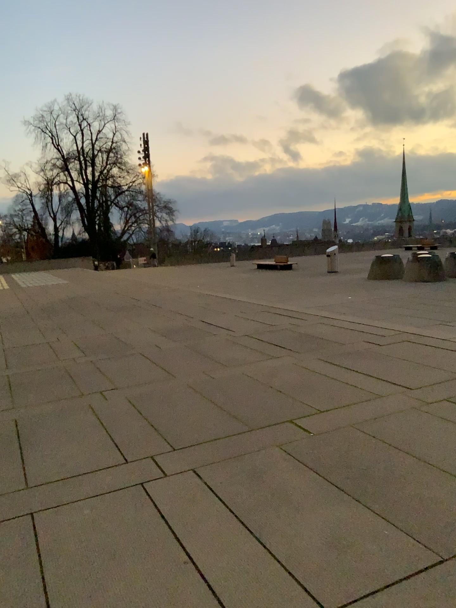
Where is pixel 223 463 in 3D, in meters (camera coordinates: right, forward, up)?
(-0.03, 3.85, -1.26)

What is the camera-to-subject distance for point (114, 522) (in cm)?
313

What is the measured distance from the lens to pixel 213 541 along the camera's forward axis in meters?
2.88

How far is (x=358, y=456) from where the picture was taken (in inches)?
150

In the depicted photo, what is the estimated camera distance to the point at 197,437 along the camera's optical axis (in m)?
4.37

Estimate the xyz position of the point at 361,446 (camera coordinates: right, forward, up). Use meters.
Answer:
(1.05, 3.96, -1.17)

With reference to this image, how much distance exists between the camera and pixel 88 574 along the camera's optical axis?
8.73 feet

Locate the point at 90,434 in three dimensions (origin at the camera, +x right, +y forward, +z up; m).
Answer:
(-1.23, 4.54, -1.23)

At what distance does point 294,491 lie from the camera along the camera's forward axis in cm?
336

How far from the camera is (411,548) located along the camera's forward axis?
2711mm

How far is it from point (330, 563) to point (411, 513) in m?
0.69

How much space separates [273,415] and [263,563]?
2.11m

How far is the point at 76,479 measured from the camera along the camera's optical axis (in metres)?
3.72

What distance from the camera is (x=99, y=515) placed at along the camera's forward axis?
3.22m
